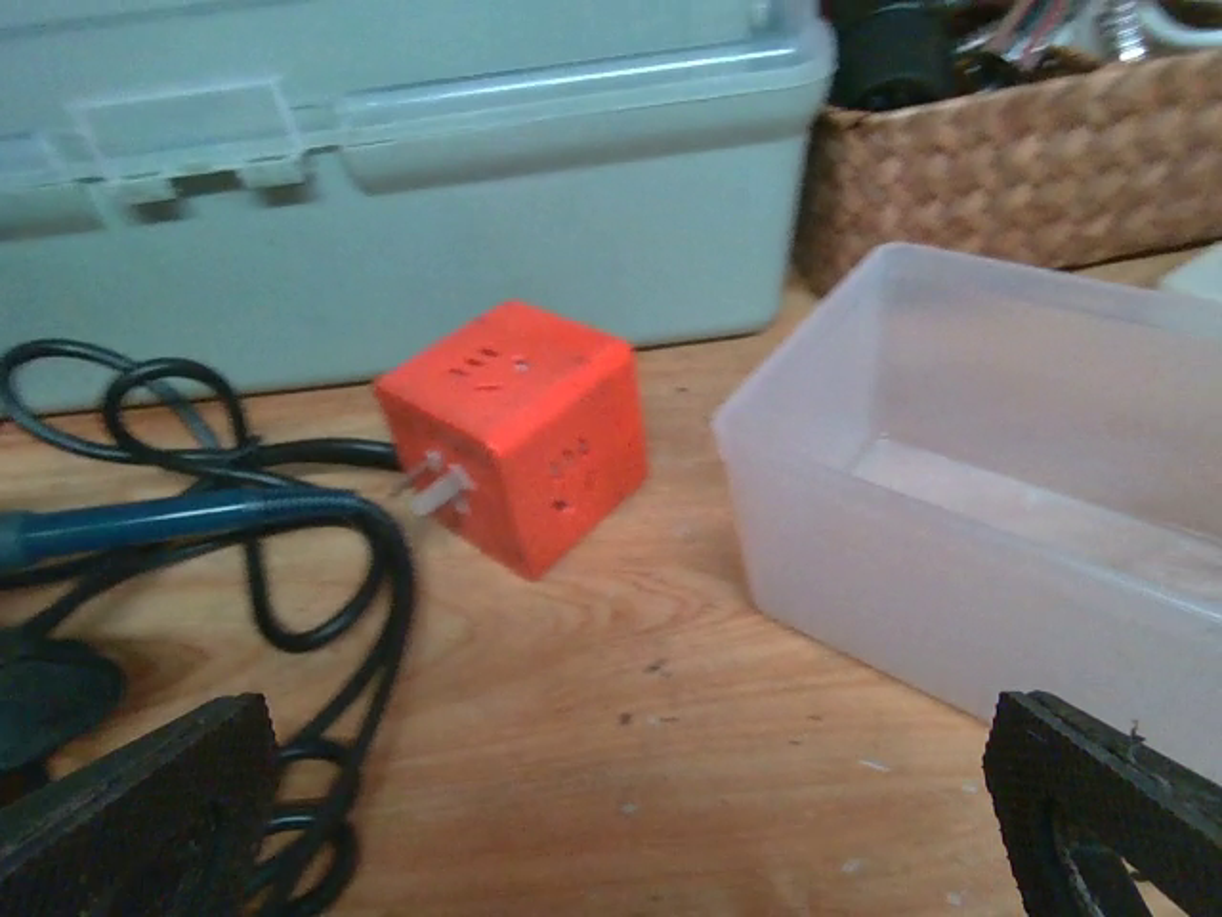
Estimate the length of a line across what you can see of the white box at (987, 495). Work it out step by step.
Real size ~ 12.4 cm
Edge pixels: (948, 702), (1030, 268)
Size in pixels = sqrt((1030 - 948)**2 + (702 - 268)**2) = 442 px
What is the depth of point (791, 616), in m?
0.208
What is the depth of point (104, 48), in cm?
23.2
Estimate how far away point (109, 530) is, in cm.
23.3
